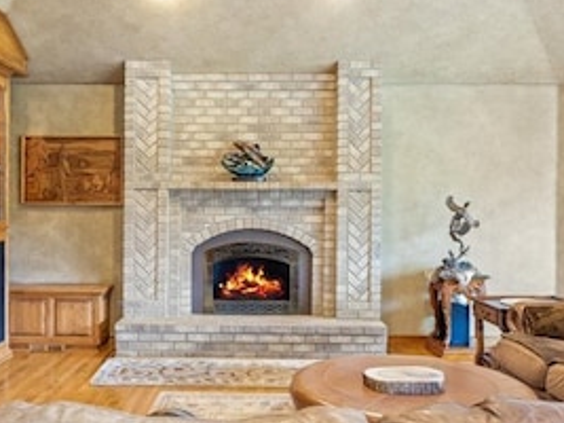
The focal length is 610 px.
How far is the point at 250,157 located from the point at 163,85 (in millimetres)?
1031

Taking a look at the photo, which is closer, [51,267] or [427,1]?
[427,1]

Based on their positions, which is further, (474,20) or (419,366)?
(474,20)

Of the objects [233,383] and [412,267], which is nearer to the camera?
[233,383]

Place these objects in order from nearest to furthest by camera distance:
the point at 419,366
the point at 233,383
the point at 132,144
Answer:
the point at 419,366 < the point at 233,383 < the point at 132,144

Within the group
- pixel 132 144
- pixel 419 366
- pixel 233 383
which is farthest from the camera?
pixel 132 144

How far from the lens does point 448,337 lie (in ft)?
17.8

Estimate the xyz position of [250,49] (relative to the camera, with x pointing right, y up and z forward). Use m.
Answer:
(-0.29, 1.43, 5.44)

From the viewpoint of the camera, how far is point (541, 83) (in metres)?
5.99

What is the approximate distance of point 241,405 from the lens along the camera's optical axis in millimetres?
3967

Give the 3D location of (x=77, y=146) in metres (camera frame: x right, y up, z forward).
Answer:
(-1.98, 0.62, 5.79)

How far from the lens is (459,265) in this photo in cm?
554

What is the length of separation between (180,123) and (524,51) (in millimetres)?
3160

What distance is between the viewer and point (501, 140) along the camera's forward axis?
606 cm

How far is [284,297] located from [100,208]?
197 centimetres

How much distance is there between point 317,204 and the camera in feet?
18.9

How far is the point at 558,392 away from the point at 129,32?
4.15m

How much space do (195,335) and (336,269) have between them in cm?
140

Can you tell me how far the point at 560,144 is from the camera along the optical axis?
6.03 metres

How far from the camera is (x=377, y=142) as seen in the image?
561cm

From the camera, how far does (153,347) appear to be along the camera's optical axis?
5237mm

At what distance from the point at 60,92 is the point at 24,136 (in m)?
0.55

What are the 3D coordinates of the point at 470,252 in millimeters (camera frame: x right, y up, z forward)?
(1816, -402, 6089)
